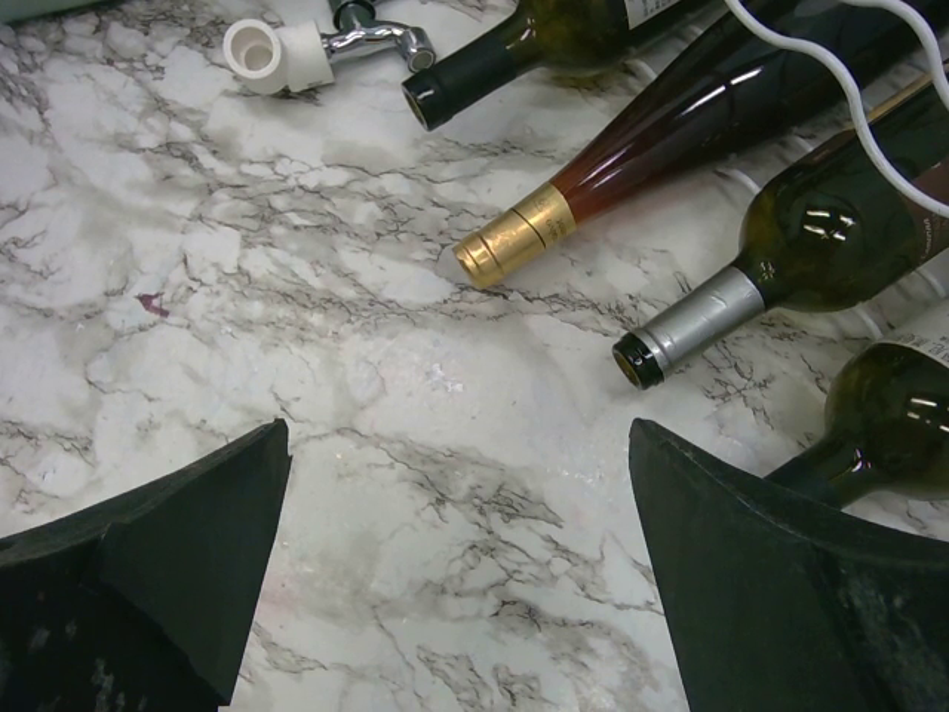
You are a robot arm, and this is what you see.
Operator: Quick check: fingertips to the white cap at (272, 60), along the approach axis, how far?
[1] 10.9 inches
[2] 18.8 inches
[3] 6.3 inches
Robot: [1] 10.9 inches
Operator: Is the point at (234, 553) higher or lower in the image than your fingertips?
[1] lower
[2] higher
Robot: [1] lower
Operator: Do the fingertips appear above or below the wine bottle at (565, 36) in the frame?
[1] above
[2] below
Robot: [2] below
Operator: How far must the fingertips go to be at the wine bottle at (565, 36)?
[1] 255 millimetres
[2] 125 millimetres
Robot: [1] 255 millimetres
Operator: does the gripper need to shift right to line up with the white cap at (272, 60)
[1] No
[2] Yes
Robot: [1] No
